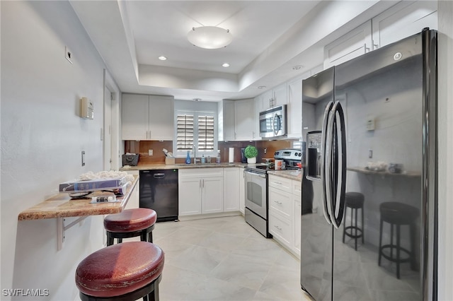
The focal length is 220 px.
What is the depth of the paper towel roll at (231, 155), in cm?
457.0
